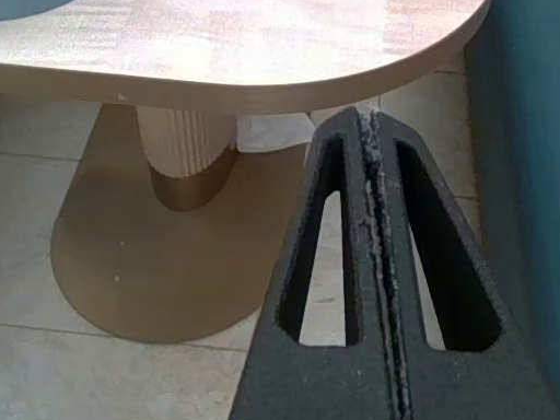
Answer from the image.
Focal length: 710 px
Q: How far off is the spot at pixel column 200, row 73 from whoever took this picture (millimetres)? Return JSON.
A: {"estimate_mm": 327}
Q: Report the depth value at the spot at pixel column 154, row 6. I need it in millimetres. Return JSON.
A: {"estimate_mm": 359}
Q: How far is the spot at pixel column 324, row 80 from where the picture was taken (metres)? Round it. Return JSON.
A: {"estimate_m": 0.33}
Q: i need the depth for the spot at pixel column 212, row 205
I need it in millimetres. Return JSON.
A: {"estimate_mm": 1197}
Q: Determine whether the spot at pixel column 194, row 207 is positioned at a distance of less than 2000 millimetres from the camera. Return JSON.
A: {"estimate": true}
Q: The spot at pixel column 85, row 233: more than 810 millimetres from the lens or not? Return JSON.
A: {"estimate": true}
